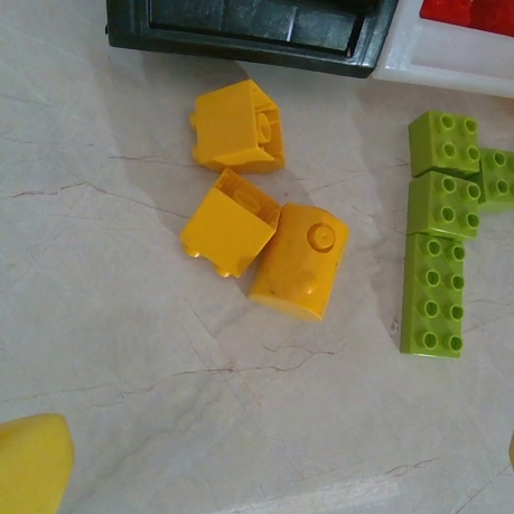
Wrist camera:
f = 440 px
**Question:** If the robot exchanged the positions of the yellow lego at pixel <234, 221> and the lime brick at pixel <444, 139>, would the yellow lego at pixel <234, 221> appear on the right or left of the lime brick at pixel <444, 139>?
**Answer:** Right.

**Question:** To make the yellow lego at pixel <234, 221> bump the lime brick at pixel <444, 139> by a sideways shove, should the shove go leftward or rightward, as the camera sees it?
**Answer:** Rightward.

